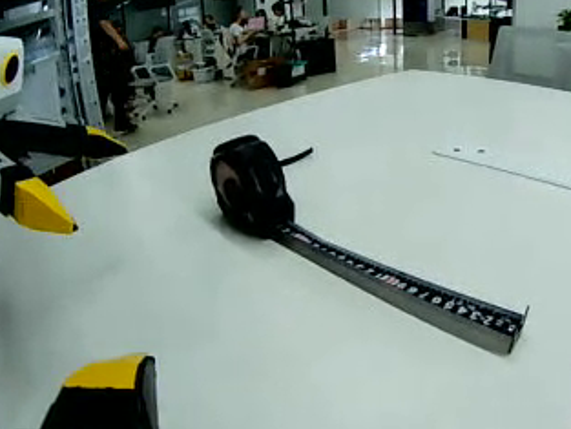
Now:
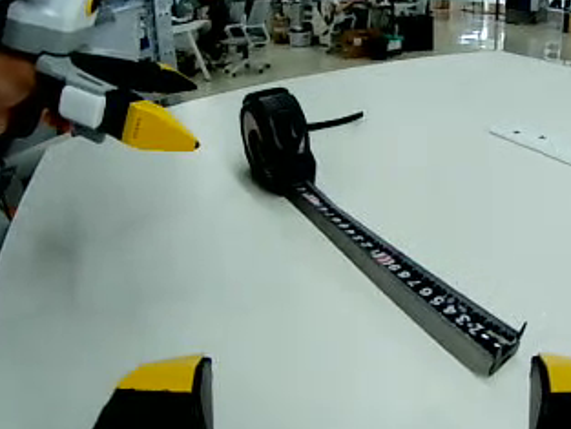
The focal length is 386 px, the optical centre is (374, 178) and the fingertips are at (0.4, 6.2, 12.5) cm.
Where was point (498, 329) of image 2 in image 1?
[506, 316]
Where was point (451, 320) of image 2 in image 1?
[466, 318]
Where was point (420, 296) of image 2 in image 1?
[433, 305]
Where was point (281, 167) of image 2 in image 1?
[262, 210]
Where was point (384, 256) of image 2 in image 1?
[388, 278]
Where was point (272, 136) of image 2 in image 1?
[253, 183]
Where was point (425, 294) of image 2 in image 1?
[437, 302]
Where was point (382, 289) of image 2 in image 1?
[395, 305]
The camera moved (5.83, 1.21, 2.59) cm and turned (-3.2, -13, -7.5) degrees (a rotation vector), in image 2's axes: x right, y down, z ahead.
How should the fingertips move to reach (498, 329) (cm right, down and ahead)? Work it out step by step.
Same point in image 1: (506, 316)
Lens distortion: noticeable, but triangulation still works here
With the camera's turn undone = (506, 316) rotated by (3.2, 13, 7.5) degrees = (589, 329)
Shift in x = 589 - 498 = 91 px
Pixels from centre = 589 - 374 = 215 px
Depth = (focal length * move right - pixels from centre * move ahead) / shift = (386 * 5.83 - 215 * 2.59) / 91 = (2250.38 - 556.85) / 91 = 1693.53 / 91 = 18.6 cm
Right of the camera ~ 6.6 cm
Down from the camera ~ 8.0 cm
Offset = (right, down, depth) - fingertips = (6.6, 8.0, 18.6) - (0.4, 6.2, 12.5) = (6.2, 1.8, 6.1) cm
Is that point where the fingertips would close? no
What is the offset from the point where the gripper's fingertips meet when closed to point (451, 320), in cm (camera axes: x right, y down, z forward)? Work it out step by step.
Same point in image 1: (466, 318)
Lens distortion: small
With the camera's turn undone = (466, 318) rotated by (3.2, 13, 7.5) degrees = (543, 321)
Shift in x = 543 - 451 = 92 px
Pixels from centre = 543 - 374 = 169 px
Depth = (focal length * move right - pixels from centre * move ahead) / shift = (386 * 5.83 - 169 * 2.59) / 92 = (2250.38 - 437.71) / 92 = 1812.67 / 92 = 19.7 cm
Right of the camera ~ 4.2 cm
Down from the camera ~ 7.7 cm
Offset = (right, down, depth) - fingertips = (4.2, 7.7, 19.7) - (0.4, 6.2, 12.5) = (3.8, 1.5, 7.2) cm
Is that point where the fingertips would close? no
